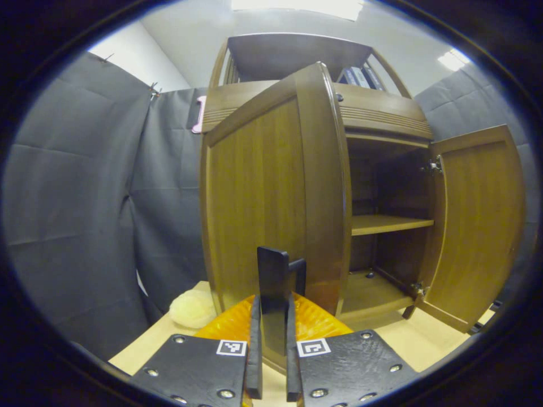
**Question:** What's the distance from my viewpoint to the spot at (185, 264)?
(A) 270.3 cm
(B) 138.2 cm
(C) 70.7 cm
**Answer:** C

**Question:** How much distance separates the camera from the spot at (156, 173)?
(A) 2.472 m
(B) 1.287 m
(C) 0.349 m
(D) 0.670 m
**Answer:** D

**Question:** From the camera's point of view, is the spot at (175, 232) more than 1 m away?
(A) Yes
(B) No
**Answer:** B

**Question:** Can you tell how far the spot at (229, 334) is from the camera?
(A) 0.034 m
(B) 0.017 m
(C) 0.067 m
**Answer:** C

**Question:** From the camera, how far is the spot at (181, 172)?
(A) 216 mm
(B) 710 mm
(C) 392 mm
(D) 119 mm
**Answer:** B

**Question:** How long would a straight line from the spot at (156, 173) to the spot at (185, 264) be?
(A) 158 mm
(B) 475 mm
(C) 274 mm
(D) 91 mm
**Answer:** B

